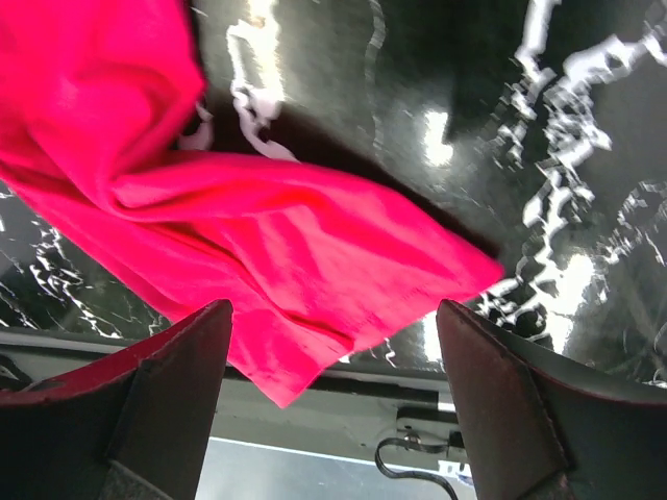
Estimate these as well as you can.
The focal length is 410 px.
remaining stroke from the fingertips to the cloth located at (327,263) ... 6 cm
